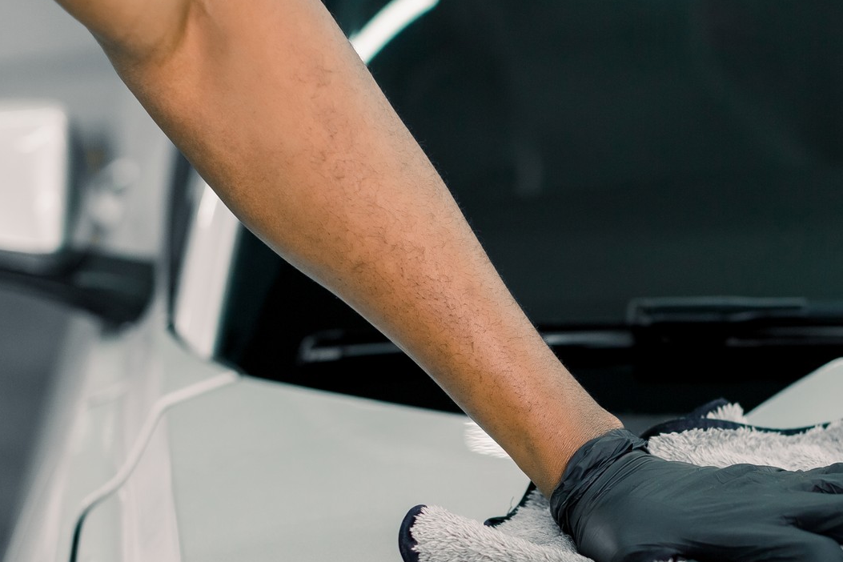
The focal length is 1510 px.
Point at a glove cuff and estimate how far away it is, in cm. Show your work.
Position in the image: (588, 470)
Edges: (550, 514), (625, 430)
Size in the image = √((625 − 550)² + (514 − 430)²) = 113 px
Real size ≈ 5.5 cm
Depth = focal length × real size ÷ size in the image = 1510 × 5.5 ÷ 113 = 73.5 cm
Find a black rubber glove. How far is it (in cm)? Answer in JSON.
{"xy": [747, 515], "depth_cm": 68.8}
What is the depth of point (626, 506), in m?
0.706
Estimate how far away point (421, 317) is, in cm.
72.0
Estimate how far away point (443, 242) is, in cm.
72.0
